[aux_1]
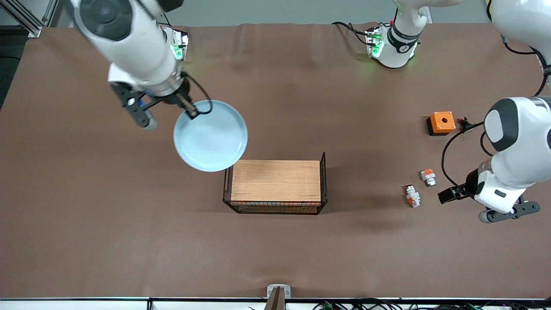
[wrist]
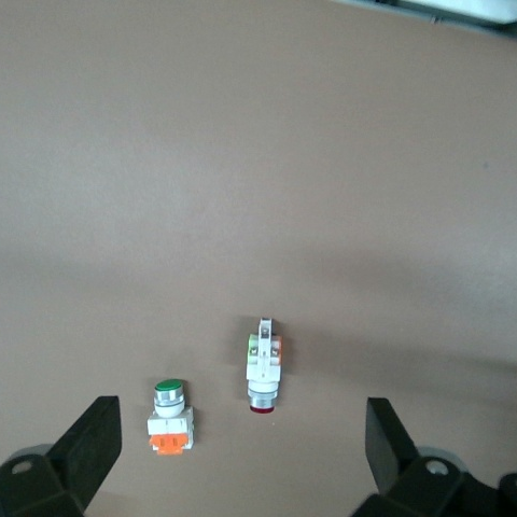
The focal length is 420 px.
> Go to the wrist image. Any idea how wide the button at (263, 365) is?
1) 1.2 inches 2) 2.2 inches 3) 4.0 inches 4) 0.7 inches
1
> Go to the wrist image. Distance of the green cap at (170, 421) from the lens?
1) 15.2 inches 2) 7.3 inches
1
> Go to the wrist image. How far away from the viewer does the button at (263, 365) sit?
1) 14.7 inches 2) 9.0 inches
1
